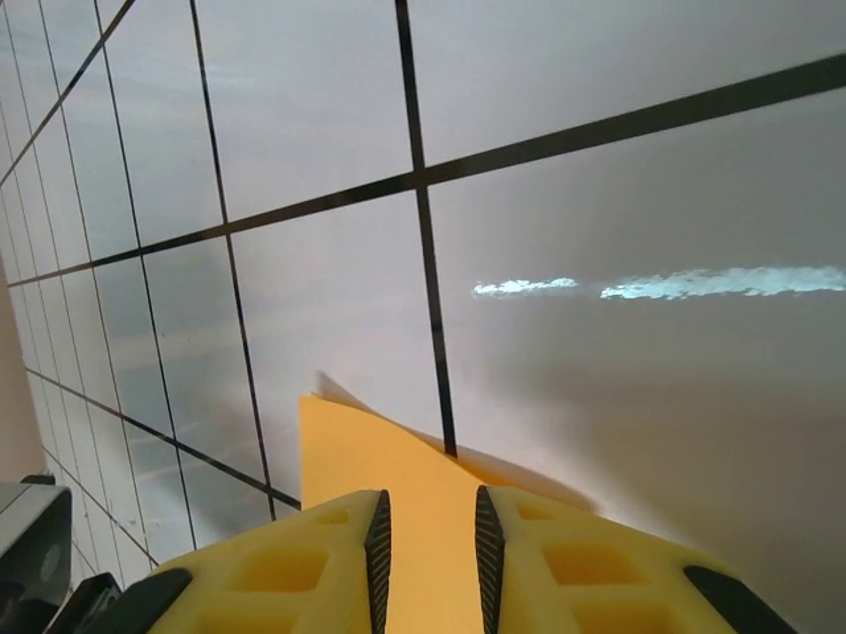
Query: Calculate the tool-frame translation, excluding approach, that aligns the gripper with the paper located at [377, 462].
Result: left: 1.5 cm, then down: 2.7 cm
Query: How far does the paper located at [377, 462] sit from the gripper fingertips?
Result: ~5.4 cm
